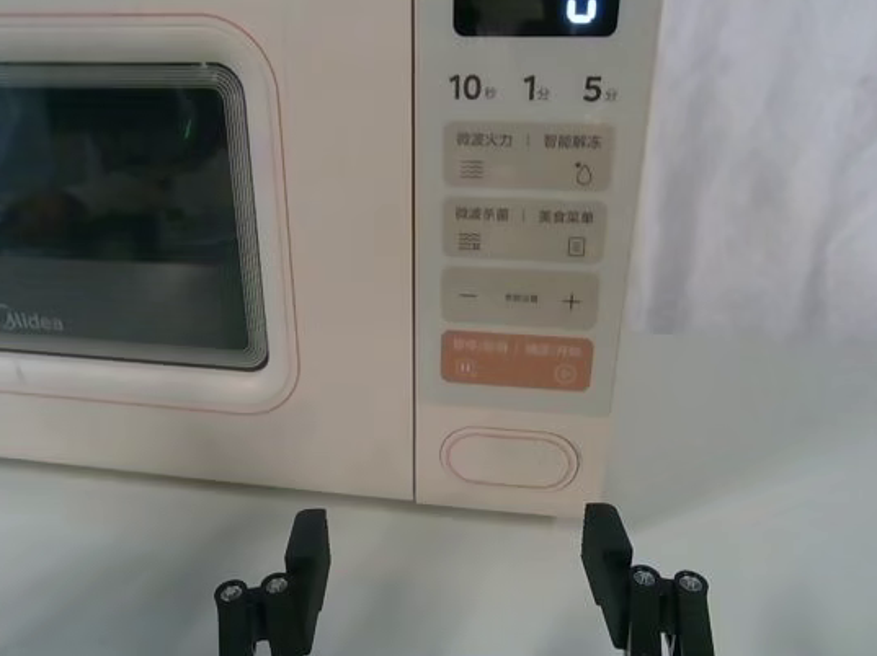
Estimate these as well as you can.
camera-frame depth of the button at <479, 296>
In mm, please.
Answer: 244
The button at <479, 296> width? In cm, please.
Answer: 2.2
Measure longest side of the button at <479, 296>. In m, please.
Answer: 0.057
